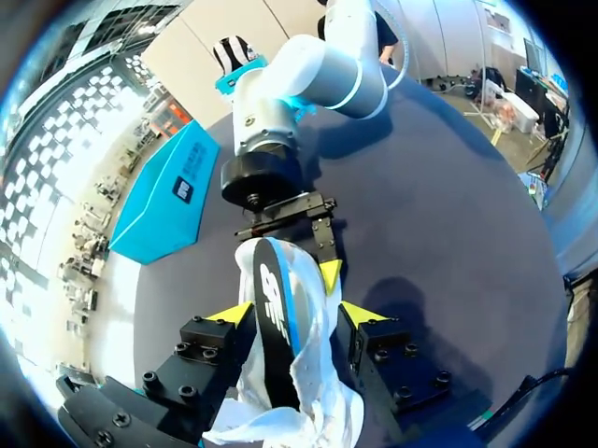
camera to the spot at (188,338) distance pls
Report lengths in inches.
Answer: Around 2.6 in.
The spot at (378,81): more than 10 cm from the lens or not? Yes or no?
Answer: Yes.
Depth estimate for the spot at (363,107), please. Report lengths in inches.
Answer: About 9.6 in.
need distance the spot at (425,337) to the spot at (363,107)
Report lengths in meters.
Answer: Estimated: 0.315 m.
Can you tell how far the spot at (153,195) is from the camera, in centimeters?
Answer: I'd say 31.1 cm.
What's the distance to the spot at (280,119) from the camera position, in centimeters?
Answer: Approximately 23.3 cm.
